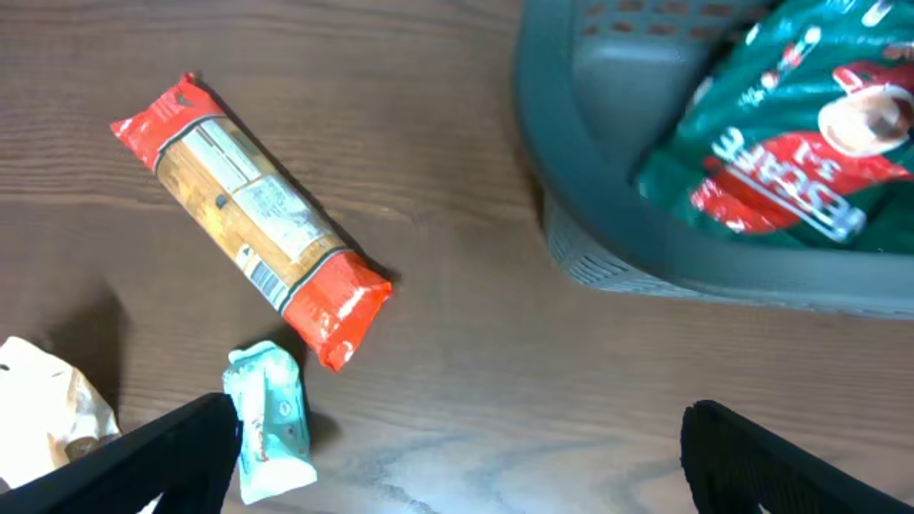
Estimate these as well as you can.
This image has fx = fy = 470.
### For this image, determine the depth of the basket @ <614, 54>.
0.424 m

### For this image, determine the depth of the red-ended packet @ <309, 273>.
0.376 m

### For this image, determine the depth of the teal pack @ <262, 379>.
0.356 m

